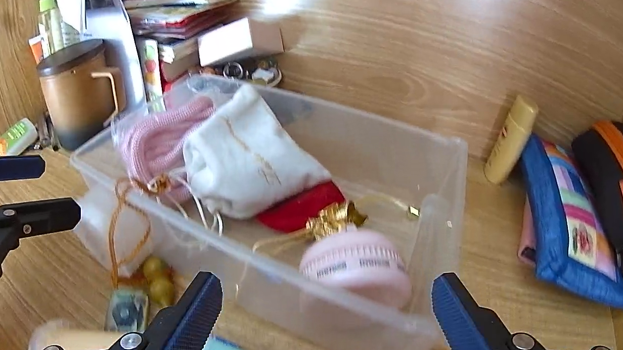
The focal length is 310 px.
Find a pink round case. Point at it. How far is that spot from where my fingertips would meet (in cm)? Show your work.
Where the fingertips would meet: pixel (327, 283), depth ≈ 12.9 cm
Pink round case: pixel (356, 261), depth ≈ 14.7 cm
Ahead = object depth - fingertip depth = 14.7 - 12.9 = 1.8 cm
Right of the fingertips ≈ 1.4 cm
Down from the fingertips ≈ -0.6 cm
Straight-line distance = √(ahead² + right² + down²) = √(1.8² + 1.4² + (-0.6)²) = 2.4 cm
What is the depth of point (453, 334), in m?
0.088
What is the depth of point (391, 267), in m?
0.150
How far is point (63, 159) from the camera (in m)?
0.275
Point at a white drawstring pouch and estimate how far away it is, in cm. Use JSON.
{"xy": [244, 165], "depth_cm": 21.3}
